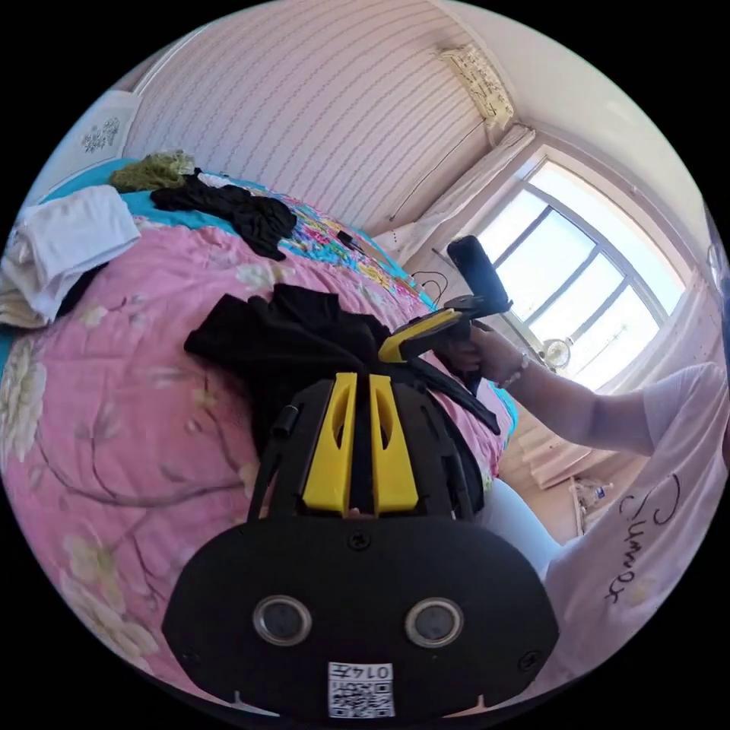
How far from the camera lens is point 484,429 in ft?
2.055

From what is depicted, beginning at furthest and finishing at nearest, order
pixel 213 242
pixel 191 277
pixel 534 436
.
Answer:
pixel 534 436
pixel 213 242
pixel 191 277

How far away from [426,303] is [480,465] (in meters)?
1.076

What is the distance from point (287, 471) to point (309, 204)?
199.5cm

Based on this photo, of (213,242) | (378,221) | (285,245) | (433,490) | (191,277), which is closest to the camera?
(433,490)

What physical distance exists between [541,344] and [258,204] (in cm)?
213.8

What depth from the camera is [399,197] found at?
1.654m

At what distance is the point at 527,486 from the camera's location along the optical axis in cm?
139.8

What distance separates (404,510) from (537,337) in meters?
2.197

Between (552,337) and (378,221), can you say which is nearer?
(552,337)

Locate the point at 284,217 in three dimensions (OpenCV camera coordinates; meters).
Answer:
(-0.341, -0.640, 0.706)

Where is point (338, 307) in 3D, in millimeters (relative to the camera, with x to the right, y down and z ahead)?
(-70, -162, 517)

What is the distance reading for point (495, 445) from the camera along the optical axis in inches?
23.75

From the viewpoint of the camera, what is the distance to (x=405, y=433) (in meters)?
0.084

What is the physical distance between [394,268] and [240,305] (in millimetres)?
1419

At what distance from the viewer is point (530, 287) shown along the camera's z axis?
1570mm

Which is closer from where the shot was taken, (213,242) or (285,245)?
(213,242)

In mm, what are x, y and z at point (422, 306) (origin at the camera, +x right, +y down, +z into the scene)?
(331, -396, 1216)

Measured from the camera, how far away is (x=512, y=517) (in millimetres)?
402

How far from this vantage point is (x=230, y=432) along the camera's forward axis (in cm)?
19.8

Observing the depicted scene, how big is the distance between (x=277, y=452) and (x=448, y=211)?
237.5 cm

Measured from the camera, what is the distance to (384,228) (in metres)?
1.906

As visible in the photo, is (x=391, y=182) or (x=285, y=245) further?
(x=391, y=182)
